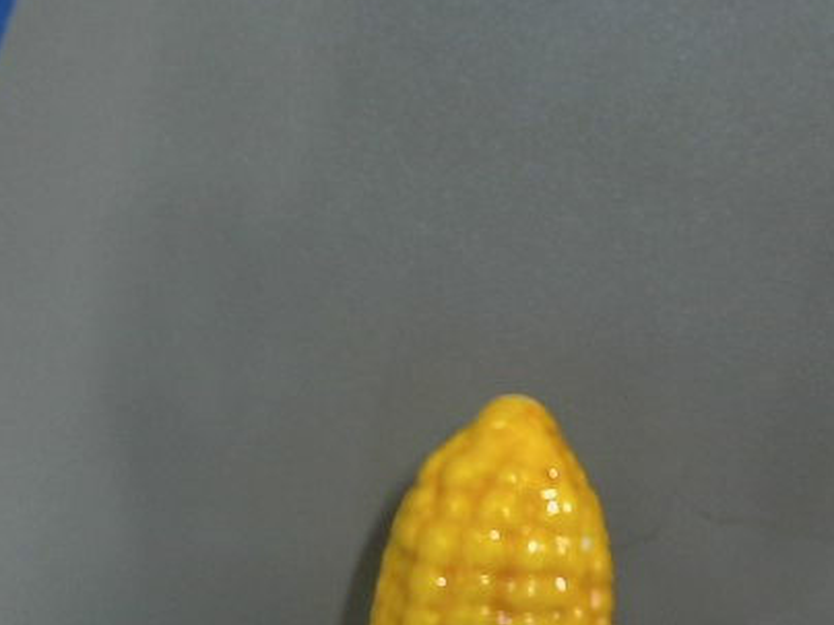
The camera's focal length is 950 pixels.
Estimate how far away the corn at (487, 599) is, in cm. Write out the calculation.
Physical size ≈ 3.5 cm
Opposite edges: (376, 588), (610, 612)
Apparent size = sqrt((610 - 376)^2 + (612 - 588)^2) = 235 px
Depth = focal length * physical size / apparent size = 950 * 3.5 / 235 = 14.1 cm
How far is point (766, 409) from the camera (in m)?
0.163
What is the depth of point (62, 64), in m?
0.156
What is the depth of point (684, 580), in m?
0.166
